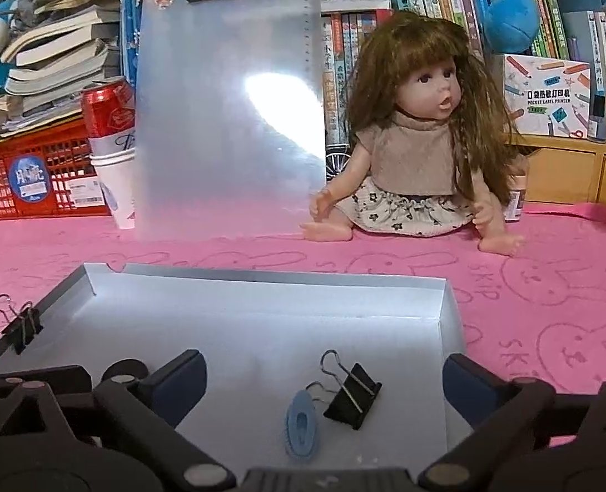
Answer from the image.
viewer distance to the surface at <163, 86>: 45 cm
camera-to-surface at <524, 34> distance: 38 cm
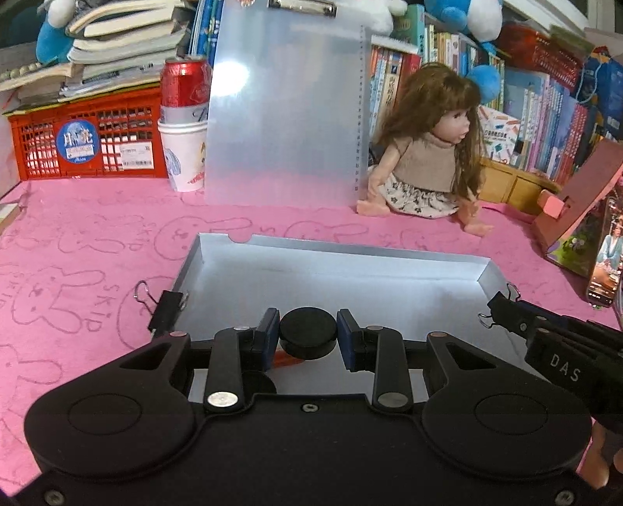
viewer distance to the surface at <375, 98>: 39 cm
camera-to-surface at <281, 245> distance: 25 cm
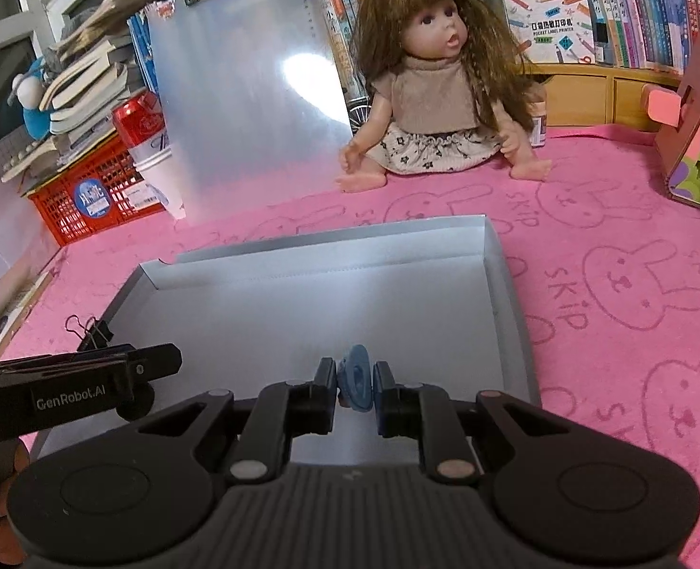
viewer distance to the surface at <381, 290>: 23 cm
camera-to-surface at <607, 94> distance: 31 cm
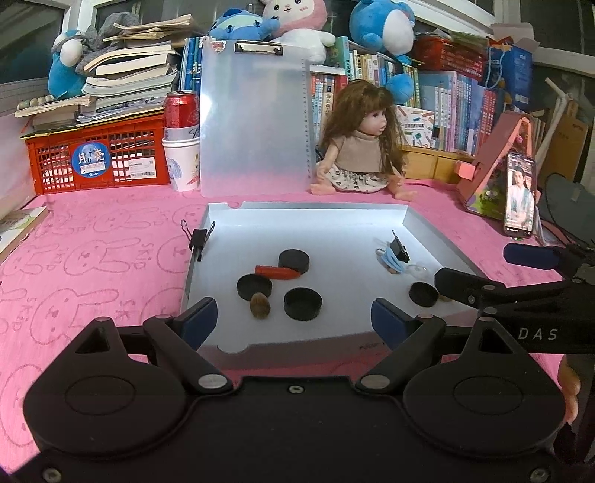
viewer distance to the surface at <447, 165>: 64 cm
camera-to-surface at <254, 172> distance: 50 cm
